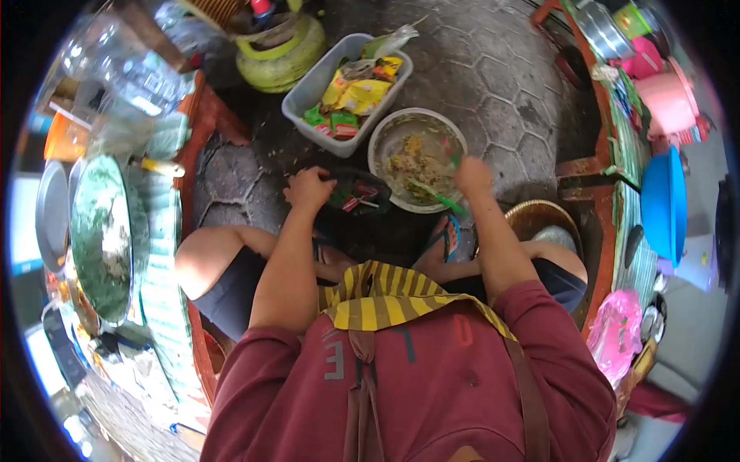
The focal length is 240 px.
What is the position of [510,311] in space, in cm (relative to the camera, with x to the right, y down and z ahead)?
(17.8, 10.1, 26.1)

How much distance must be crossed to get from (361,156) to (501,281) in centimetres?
46.7

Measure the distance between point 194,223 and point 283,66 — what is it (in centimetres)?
53.2

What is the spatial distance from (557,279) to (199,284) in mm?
573

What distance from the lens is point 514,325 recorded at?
244mm

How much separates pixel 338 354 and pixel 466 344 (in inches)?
4.95

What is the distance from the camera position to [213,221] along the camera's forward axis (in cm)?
60.4

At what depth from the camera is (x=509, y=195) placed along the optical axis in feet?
2.27

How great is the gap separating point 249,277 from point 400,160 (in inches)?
19.32

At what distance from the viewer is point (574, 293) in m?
0.30

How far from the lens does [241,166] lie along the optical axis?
1.999 feet

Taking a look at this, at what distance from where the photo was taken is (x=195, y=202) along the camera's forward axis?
0.58 meters

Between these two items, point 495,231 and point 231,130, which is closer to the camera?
point 495,231

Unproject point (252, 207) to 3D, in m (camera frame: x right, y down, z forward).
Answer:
(-0.349, -0.076, 0.616)

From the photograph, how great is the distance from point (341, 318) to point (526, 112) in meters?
0.96

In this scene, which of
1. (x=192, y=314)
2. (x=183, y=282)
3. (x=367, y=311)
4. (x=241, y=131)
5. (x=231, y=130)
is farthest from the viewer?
(x=241, y=131)

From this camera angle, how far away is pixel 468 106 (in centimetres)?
66.0

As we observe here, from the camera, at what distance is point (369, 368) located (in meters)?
0.18

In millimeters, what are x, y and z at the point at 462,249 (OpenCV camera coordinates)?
(276, 50, 704)

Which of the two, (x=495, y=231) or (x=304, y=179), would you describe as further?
(x=304, y=179)

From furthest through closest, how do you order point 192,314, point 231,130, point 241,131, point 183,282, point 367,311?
point 241,131
point 231,130
point 192,314
point 183,282
point 367,311

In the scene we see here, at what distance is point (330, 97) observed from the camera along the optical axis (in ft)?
1.77
